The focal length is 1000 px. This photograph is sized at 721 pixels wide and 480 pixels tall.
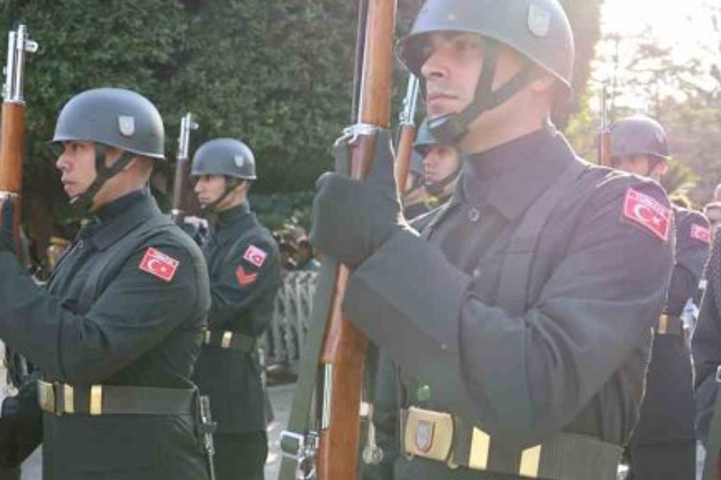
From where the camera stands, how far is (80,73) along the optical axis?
1232 cm

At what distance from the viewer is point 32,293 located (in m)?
3.45

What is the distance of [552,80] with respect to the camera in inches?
87.6

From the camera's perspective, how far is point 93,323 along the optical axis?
3330mm

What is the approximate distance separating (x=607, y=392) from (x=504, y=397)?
36 centimetres

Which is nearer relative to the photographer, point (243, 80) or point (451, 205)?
point (451, 205)

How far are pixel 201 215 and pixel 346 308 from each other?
6.04 m

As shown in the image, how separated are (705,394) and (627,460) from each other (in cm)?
191

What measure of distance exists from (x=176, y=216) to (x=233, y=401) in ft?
6.85

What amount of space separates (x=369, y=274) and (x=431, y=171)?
3.64m

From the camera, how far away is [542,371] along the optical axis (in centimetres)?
174

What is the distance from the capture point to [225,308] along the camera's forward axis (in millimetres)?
5817

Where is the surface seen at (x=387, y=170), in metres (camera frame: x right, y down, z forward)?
(0.06, -0.14, 1.99)

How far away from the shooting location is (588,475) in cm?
198

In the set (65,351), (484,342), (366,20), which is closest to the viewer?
(484,342)

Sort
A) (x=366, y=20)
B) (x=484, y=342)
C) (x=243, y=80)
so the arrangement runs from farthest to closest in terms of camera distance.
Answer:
(x=243, y=80) → (x=366, y=20) → (x=484, y=342)

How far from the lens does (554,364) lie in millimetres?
1750

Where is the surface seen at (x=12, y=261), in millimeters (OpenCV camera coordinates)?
(-1181, 79, 3548)

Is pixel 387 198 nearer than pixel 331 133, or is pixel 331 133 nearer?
pixel 387 198

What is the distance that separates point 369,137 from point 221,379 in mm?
4049

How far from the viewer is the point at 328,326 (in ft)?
6.61

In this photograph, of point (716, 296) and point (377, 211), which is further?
point (716, 296)

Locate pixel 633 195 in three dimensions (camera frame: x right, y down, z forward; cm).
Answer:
(55, -9, 198)
